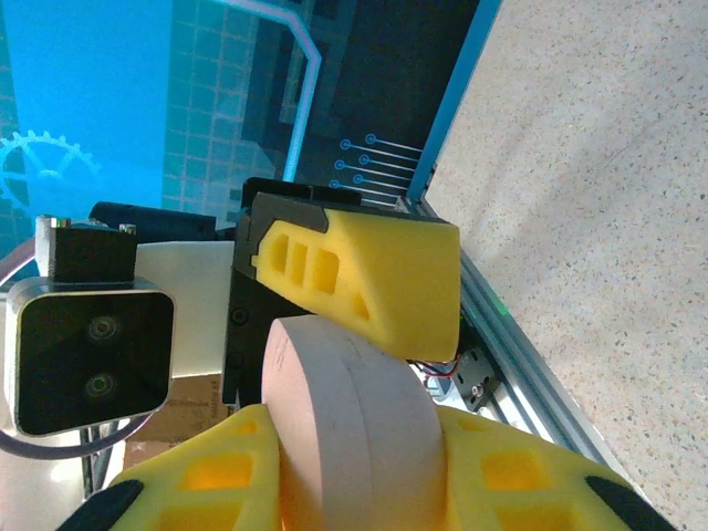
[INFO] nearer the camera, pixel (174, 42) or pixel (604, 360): Pixel (604, 360).
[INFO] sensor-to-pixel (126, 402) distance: 133 mm.
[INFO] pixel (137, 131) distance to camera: 647 mm.
